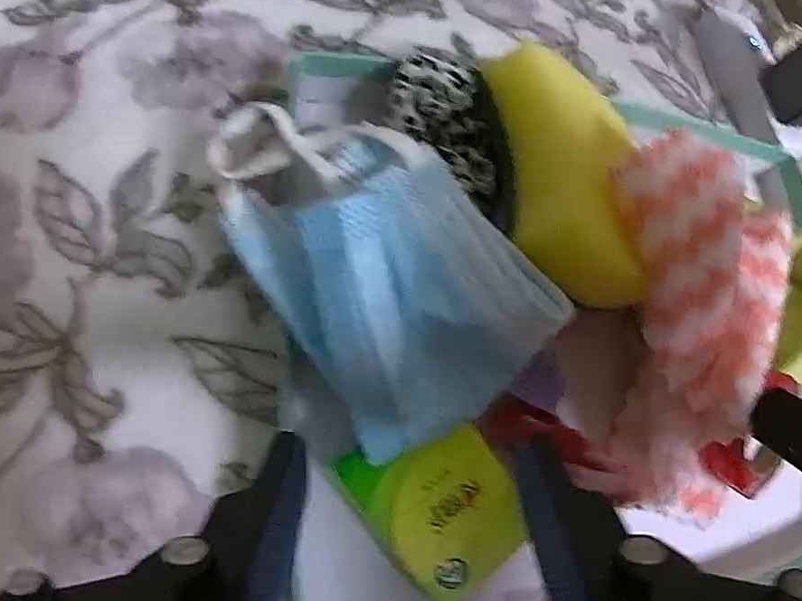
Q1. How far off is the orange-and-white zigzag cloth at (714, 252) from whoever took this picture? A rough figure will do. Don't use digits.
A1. Seventeen centimetres

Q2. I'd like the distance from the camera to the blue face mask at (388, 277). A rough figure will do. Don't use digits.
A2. Fifteen centimetres

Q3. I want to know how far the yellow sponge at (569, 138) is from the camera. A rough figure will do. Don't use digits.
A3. Eighteen centimetres

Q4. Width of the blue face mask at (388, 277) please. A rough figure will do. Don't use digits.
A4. Seven centimetres

